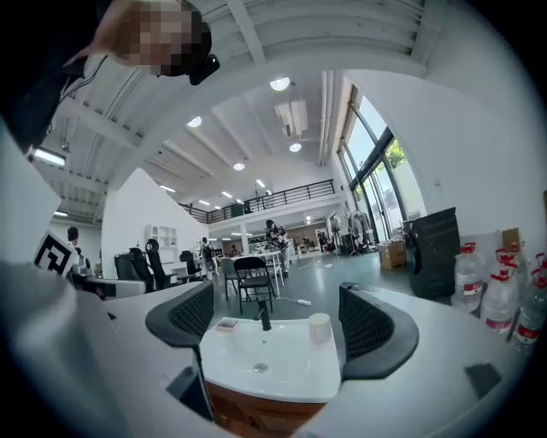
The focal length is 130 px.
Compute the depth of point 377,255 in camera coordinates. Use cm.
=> 294.6 centimeters
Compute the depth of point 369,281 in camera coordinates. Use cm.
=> 161.7 centimeters
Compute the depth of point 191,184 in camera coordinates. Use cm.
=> 747.0 centimeters
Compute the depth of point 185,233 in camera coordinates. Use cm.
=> 395.5 centimeters
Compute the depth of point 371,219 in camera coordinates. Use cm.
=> 353.3 centimeters
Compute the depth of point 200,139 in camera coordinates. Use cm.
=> 450.7 centimeters
